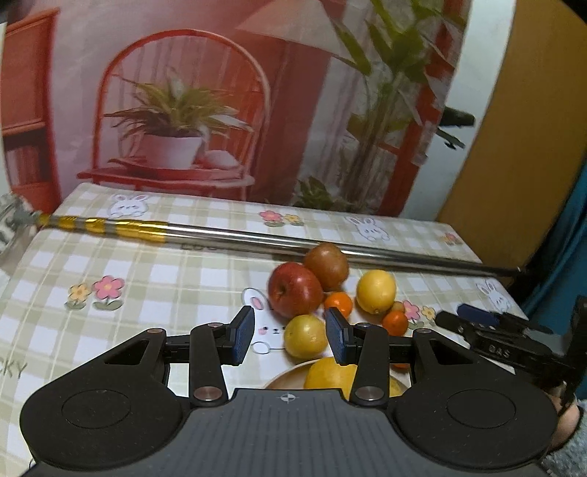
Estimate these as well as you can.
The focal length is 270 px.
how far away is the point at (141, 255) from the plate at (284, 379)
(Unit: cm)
24.9
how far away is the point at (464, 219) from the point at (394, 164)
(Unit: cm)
26.1
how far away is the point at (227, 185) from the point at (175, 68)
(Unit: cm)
32.3
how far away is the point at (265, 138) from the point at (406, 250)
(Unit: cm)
41.0
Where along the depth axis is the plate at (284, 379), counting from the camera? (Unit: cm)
23.0
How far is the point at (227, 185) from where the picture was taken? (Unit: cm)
67.4
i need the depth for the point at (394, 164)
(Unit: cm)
74.0
